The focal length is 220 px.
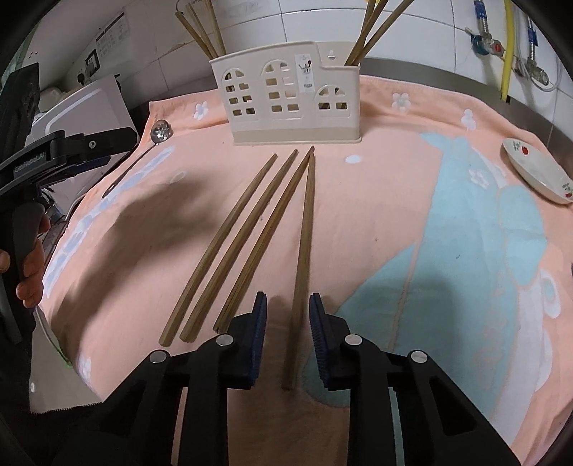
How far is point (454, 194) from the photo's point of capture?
0.177m

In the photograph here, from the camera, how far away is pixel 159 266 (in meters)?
0.172

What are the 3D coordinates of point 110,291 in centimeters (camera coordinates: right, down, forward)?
(-17.0, 4.6, 16.0)

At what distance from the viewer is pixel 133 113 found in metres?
0.442

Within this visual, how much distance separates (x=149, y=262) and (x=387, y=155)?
0.289 meters

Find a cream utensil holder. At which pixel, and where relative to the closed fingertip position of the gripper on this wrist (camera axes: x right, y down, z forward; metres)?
[287,108], offset (0.000, -0.210, 0.115)

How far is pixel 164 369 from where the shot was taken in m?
0.056

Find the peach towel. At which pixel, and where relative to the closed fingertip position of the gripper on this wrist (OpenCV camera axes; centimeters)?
(376,201), offset (8.1, -7.5, 5.6)

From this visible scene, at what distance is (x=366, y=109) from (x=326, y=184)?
246 mm

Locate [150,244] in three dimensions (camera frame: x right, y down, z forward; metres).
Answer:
(-0.136, 0.000, 0.193)

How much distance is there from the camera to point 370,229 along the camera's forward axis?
16.5 centimetres

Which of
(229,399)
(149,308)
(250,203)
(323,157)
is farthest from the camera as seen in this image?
(323,157)

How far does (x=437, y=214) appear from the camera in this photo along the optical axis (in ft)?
0.537

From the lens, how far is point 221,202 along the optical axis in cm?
21.6

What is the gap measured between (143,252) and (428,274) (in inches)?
9.80

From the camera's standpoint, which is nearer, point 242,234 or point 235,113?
point 242,234

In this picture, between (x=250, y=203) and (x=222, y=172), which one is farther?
(x=222, y=172)

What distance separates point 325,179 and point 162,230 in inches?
6.94

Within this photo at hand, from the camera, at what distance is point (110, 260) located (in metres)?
0.189
